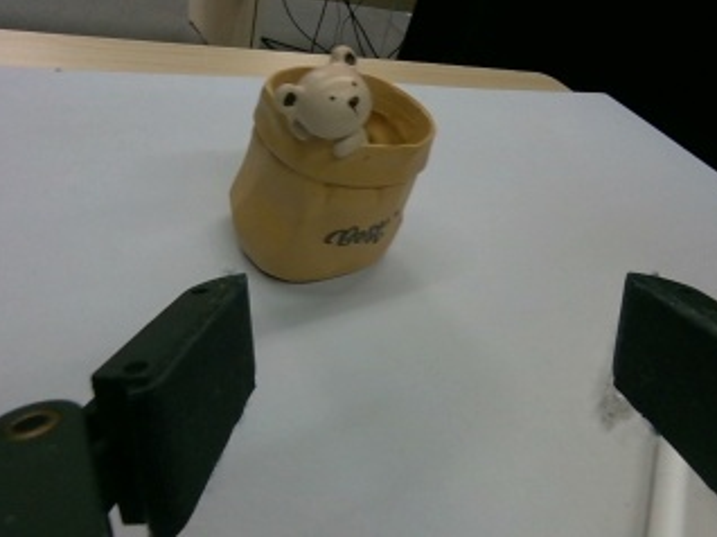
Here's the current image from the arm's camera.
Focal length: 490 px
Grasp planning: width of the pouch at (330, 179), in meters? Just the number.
0.072
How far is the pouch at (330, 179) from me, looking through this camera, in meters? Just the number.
0.194
